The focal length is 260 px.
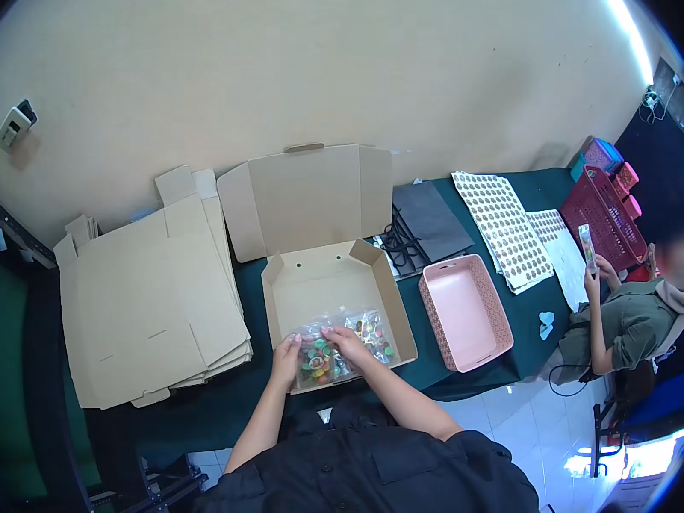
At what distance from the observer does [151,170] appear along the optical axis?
52.2cm

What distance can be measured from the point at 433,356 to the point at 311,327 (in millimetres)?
375

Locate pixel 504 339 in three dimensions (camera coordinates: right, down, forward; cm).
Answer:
(51.2, 25.3, 67.5)

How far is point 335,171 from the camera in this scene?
2.299ft

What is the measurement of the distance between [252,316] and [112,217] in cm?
52.2

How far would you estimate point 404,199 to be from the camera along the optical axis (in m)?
0.891

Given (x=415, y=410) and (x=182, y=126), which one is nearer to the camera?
(x=415, y=410)

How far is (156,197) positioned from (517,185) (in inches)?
59.51

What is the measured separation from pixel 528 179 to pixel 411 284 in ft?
3.442

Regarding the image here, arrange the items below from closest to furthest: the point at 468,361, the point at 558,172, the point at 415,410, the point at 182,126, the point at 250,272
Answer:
the point at 415,410 < the point at 182,126 < the point at 468,361 < the point at 250,272 < the point at 558,172

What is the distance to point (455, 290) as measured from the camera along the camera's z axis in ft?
2.420

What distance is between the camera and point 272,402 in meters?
0.432

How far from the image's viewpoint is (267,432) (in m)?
0.400

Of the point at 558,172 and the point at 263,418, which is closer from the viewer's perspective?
the point at 263,418

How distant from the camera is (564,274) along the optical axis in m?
0.843

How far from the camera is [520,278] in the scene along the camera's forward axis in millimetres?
804

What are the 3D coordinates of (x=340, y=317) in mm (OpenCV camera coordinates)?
(-3, 162, 681)

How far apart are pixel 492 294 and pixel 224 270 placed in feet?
2.458

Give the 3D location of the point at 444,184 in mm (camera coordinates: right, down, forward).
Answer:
(411, -286, 965)

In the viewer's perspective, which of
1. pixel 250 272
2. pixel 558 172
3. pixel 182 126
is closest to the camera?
pixel 182 126

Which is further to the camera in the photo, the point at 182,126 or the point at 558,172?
the point at 558,172

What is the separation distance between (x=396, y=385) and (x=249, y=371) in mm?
394

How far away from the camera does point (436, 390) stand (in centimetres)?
69.9
